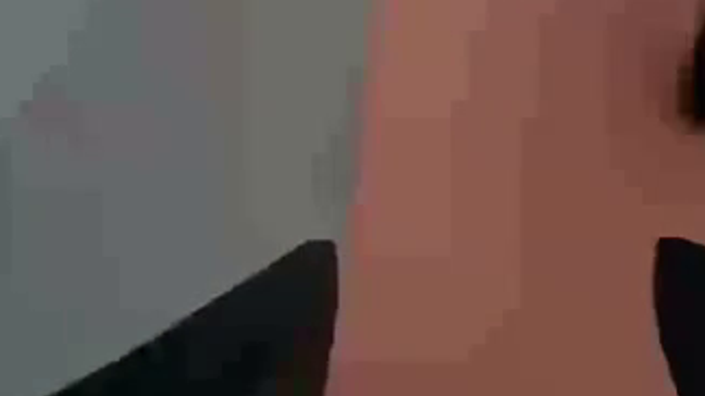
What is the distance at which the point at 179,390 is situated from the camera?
0.208 ft

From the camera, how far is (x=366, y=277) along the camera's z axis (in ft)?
0.490

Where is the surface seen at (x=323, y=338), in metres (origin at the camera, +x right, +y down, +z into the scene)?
(-0.004, 0.019, 0.098)

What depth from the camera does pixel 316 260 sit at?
0.321 feet

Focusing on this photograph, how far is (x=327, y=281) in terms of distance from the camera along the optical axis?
97mm

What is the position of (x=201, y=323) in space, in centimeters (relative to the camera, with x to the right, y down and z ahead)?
(-1.6, 1.3, 7.8)

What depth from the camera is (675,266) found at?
9.3cm

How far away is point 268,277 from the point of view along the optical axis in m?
0.089

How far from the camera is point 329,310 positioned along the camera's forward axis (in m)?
0.100

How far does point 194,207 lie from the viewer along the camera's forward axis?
0.495 ft

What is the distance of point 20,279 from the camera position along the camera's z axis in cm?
14.2

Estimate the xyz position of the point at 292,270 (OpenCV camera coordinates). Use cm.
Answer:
(-0.7, 0.9, 9.3)
